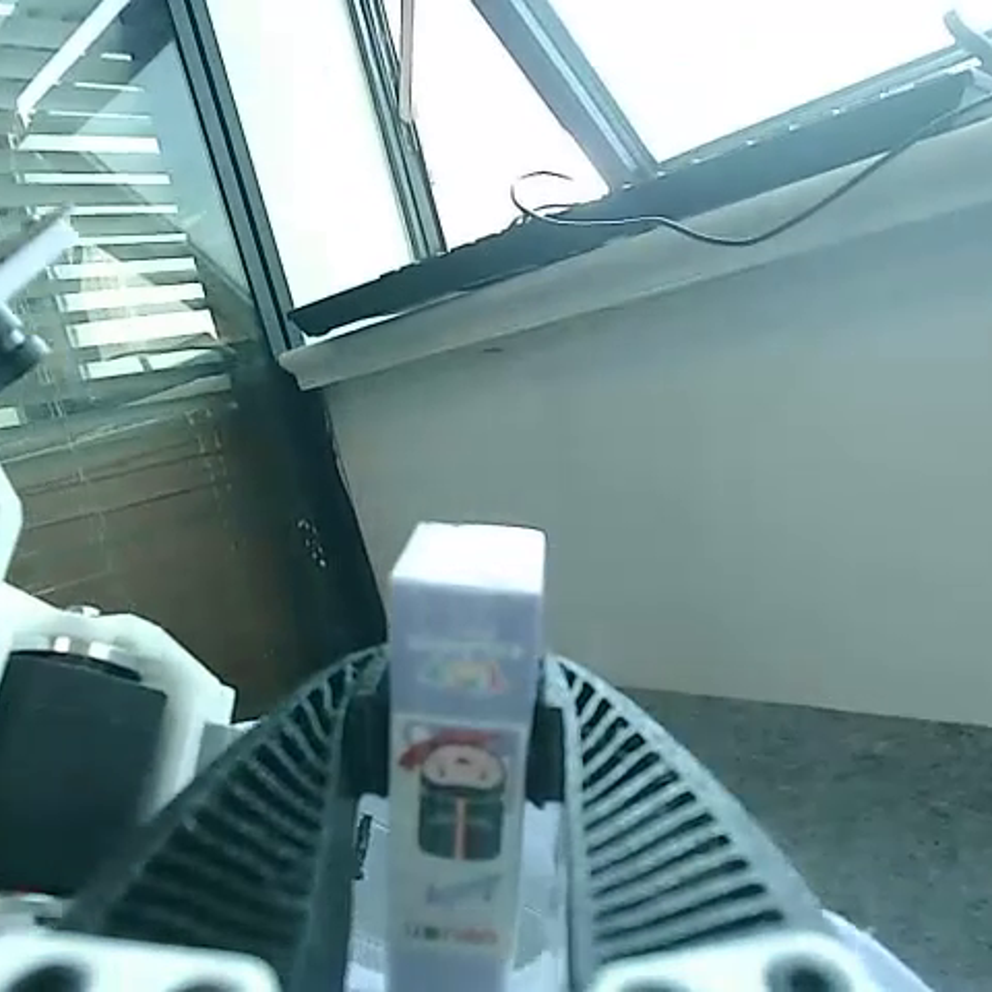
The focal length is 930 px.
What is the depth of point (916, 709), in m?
0.48
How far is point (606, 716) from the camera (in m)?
0.11
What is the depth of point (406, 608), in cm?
10.9
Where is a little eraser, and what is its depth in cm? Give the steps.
Location: (468, 600)
Edge pixels: (389, 757), (528, 758)
Span in pixels = √((528 - 389)² + (758 - 757)²) = 139 px
Actual span ≈ 1.7 cm
Depth = focal length · actual span / span in pixels = 930 · 1.7 / 139 = 11.4 cm
